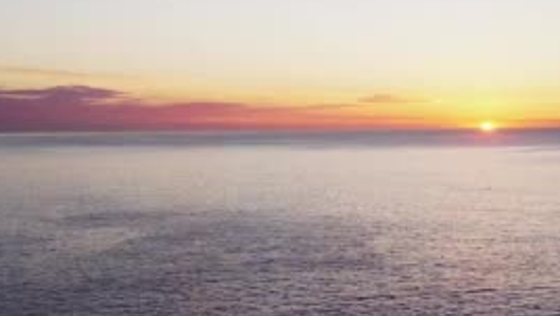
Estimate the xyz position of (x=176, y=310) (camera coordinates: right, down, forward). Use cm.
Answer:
(-629, 935, 4666)

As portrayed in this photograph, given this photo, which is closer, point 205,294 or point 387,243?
point 205,294

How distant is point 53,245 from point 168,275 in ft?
59.0

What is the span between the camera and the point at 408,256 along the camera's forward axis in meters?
65.8

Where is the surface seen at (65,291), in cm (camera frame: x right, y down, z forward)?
(-1440, 899, 5164)

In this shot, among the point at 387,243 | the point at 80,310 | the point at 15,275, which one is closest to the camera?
the point at 80,310

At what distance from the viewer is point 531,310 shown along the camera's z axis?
45.9 meters

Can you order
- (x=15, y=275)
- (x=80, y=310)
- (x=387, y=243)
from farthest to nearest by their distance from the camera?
(x=387, y=243) → (x=15, y=275) → (x=80, y=310)

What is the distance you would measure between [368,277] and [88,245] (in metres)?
28.4

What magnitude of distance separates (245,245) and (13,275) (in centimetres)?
2137

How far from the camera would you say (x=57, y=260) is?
62.9 meters

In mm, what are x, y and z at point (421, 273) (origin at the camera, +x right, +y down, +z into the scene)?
(11120, 8996, 58037)

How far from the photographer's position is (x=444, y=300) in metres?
48.9

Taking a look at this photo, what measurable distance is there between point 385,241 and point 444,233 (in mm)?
8621

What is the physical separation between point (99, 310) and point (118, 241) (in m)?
27.4

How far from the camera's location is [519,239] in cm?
7389

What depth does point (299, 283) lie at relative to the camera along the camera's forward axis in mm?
53945

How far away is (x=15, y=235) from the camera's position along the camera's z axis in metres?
76.6

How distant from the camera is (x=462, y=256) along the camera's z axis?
64925mm

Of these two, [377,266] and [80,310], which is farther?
[377,266]

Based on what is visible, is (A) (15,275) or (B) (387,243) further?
(B) (387,243)

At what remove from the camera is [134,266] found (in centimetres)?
6074

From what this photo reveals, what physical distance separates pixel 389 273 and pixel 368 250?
1092 cm
